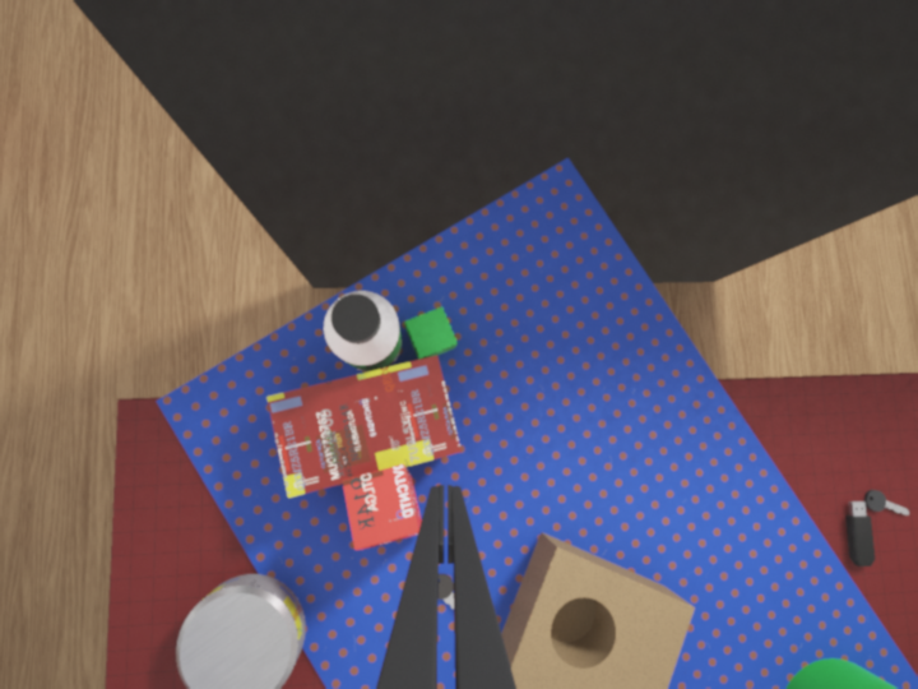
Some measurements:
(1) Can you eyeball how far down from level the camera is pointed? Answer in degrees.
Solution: 81
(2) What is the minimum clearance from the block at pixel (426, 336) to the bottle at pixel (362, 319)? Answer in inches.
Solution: 0.2
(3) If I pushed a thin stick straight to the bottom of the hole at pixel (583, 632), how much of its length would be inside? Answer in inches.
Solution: 1.7
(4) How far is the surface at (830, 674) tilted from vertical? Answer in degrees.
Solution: 0
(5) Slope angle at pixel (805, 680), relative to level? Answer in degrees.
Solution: 90
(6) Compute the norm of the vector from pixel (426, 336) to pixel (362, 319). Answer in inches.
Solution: 3.9
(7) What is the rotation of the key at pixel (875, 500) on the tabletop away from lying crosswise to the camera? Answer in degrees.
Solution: 21
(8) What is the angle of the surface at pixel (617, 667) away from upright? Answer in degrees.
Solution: 90
